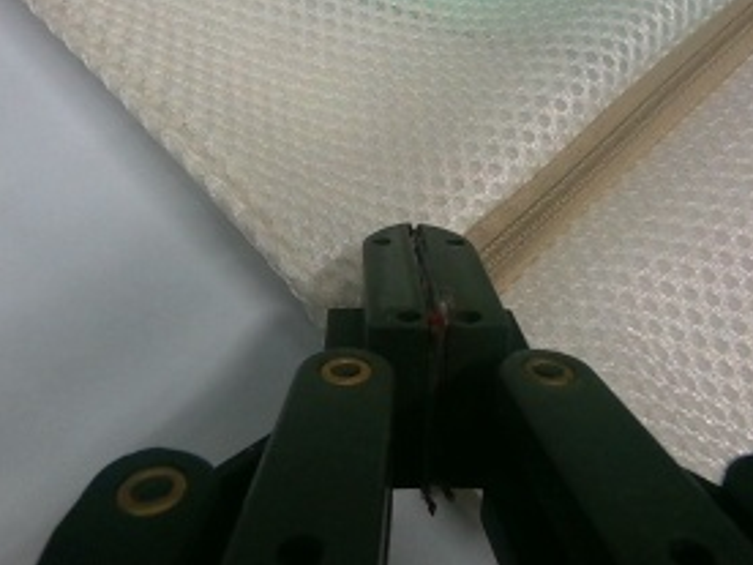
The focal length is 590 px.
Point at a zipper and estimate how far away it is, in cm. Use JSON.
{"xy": [656, 102], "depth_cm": 13.1}
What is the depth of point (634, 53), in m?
0.13
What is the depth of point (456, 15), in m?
0.14
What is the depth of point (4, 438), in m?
0.10
